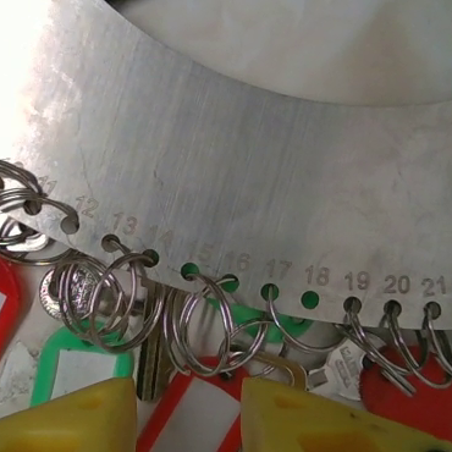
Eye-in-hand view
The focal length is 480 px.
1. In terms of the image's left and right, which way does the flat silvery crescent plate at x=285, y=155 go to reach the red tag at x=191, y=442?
left
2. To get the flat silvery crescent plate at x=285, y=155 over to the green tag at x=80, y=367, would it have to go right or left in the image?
left
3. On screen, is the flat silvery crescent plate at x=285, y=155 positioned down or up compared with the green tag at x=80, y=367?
up
